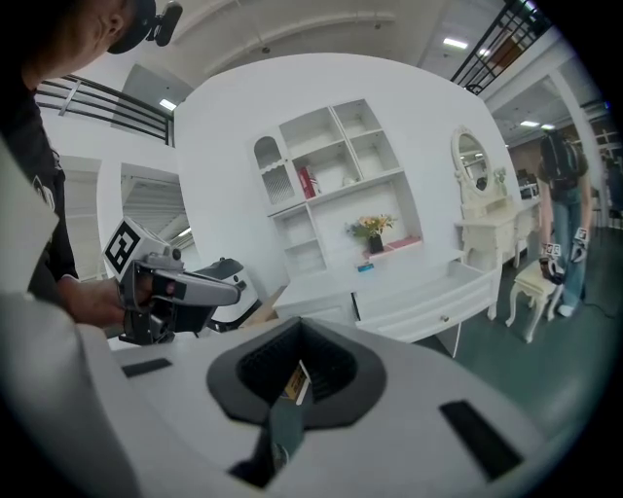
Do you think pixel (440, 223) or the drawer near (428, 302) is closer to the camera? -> The drawer near (428, 302).
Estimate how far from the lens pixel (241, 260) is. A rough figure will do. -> 140 cm.
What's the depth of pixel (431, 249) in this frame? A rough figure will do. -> 72 cm.
